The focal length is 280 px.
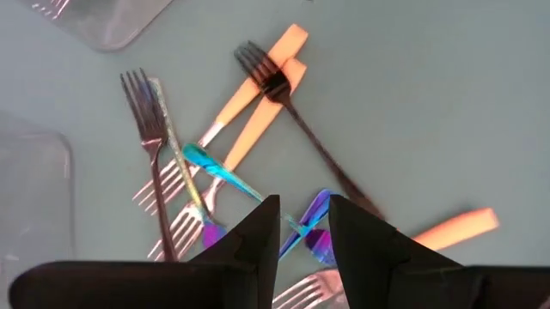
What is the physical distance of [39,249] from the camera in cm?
22.4

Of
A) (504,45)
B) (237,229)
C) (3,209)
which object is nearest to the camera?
(237,229)

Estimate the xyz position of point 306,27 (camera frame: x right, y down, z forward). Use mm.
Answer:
(27, -120, 256)

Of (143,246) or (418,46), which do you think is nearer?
(143,246)

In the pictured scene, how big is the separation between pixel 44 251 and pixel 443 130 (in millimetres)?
358

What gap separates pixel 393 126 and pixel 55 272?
0.256 metres

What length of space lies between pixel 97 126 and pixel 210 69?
0.359 feet

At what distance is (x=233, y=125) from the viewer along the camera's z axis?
24.2 cm

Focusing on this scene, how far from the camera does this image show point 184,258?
0.228 meters

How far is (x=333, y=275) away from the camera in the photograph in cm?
23.3

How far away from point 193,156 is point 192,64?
83 millimetres

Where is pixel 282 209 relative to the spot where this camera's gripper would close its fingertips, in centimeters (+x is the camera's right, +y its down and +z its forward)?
(-0.6, 2.5, 12.8)

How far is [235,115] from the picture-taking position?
0.779 feet

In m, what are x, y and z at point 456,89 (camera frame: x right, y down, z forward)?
(0.167, -0.063, 0.257)

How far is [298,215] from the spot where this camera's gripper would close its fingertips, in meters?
0.132

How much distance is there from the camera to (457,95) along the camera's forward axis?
0.256m

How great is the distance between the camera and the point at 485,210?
0.235 meters

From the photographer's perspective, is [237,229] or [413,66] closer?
[237,229]

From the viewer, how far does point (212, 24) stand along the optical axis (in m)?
0.252

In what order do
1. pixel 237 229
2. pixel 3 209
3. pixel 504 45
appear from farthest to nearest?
pixel 504 45 → pixel 3 209 → pixel 237 229

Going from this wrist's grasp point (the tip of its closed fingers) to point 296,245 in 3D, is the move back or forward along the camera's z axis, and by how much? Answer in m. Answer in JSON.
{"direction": "forward", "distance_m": 0.125}

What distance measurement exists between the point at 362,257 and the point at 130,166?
22.0 centimetres

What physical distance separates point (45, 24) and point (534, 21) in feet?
1.498

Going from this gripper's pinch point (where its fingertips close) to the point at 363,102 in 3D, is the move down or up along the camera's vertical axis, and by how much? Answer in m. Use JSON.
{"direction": "up", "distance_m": 0.069}

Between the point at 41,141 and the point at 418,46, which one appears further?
the point at 418,46

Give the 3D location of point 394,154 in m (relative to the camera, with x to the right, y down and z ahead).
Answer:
(0.104, -0.002, 0.247)

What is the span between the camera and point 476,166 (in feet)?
0.821
